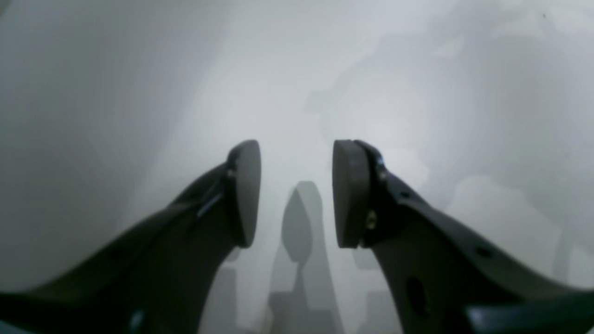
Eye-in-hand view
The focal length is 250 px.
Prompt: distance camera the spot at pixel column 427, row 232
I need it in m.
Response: 0.066 m.

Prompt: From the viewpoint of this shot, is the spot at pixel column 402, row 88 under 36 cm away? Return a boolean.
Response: True

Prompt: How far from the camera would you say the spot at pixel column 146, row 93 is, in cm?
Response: 18.3 cm.

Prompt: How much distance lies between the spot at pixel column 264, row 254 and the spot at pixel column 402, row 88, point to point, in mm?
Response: 144 mm.

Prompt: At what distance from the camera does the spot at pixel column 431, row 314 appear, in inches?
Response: 2.6 in.

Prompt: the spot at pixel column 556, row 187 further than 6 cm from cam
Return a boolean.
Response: True

